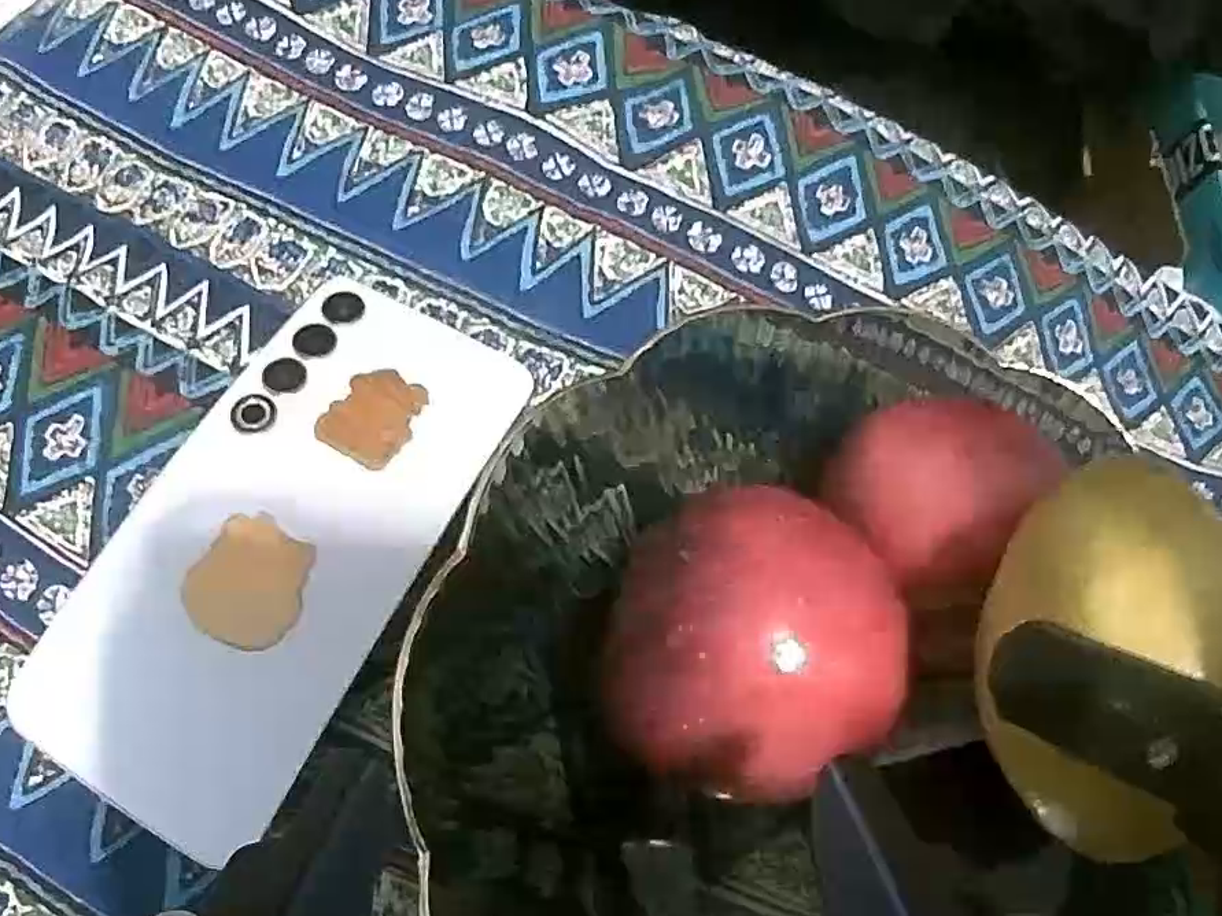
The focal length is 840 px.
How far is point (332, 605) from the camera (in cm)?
19.3
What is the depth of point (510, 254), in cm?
25.3
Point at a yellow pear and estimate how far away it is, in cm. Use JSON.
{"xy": [1122, 558], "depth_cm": 12.6}
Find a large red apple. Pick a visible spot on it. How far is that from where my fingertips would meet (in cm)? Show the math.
Where the fingertips would meet: pixel (593, 766), depth ≈ 13.1 cm
Large red apple: pixel (756, 627), depth ≈ 15.0 cm
Forward = object depth − fingertip depth = 15.0 − 13.1 = 1.9 cm
Right of the fingertips ≈ 2.9 cm
Down from the fingertips ≈ -2.0 cm
Straight-line distance = √(forward² + right² + down²) = √(1.9² + 2.9² + (-2.0)²) = 4.0 cm
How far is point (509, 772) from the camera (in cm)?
19.1
